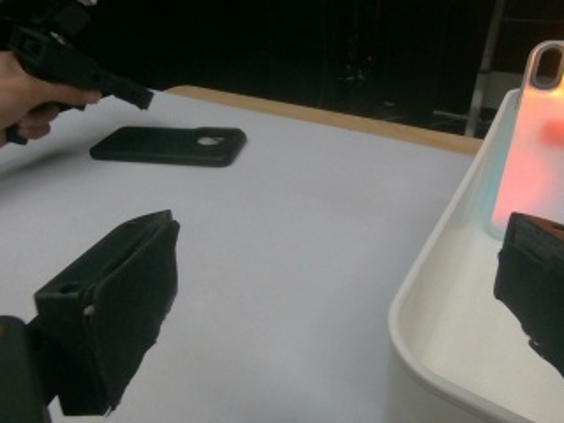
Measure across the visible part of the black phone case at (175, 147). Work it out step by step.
True size ≈ 16.8 cm
Edges: (94, 147), (242, 147)
Size in pixels = 242 - 94 = 148 px
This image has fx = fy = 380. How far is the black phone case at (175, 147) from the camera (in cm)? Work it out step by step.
Depth = focal length · true size / size in pixels = 380 · 16.8 / 148 = 43.1 cm
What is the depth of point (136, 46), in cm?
134.3
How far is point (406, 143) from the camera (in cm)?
43.2
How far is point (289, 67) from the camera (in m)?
1.536
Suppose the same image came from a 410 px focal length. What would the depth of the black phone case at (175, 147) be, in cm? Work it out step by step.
Depth = focal length · true size / size in pixels = 410 · 16.8 / 148 = 46.5 cm
